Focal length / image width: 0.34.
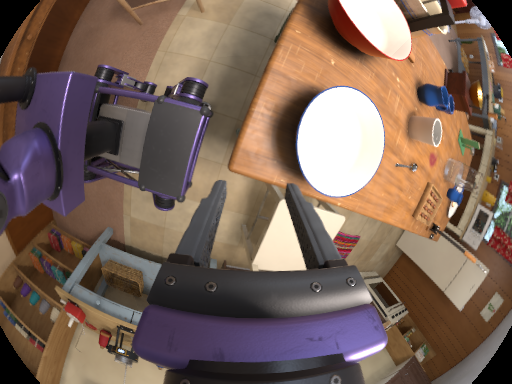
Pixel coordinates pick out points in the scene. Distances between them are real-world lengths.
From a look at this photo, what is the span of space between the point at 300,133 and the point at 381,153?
17.5 cm

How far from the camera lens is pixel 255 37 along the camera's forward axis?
79.6 centimetres

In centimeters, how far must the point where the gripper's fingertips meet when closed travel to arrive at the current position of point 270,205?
111.5

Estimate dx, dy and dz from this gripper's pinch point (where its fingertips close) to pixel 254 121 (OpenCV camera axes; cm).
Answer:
(-0.3, -12.6, 13.1)

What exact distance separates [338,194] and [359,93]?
0.624ft

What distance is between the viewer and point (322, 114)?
0.304 m

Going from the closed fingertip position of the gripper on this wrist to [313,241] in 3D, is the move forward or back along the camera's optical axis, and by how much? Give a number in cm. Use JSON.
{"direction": "back", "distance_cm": 7.7}

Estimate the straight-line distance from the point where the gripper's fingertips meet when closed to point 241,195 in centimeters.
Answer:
104.2

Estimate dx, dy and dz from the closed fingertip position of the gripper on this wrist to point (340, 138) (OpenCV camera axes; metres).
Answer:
(0.182, -0.113, 0.165)

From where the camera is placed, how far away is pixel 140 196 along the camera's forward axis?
1.078 meters

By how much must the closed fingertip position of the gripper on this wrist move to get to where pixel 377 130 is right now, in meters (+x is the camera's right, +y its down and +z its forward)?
(0.241, -0.120, 0.103)

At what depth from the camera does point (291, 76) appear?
0.273 metres

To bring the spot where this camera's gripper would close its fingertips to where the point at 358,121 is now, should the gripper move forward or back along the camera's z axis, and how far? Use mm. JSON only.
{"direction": "forward", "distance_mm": 127}

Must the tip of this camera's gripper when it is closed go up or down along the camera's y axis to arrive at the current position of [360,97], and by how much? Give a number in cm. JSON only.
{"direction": "up", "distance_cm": 16.6}

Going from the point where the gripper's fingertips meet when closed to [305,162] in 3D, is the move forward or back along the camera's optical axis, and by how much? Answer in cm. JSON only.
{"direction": "forward", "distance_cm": 14.8}

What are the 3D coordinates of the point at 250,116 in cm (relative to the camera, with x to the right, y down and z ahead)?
(-1.0, -13.7, 29.5)

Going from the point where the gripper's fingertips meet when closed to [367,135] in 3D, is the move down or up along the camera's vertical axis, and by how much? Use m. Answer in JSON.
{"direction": "up", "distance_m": 0.115}

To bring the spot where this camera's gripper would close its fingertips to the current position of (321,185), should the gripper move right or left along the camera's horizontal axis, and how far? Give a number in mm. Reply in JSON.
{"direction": "right", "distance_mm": 121}

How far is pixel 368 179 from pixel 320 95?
0.625 feet

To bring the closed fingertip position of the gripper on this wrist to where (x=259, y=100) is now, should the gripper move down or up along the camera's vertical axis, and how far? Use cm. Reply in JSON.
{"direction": "up", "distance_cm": 16.3}
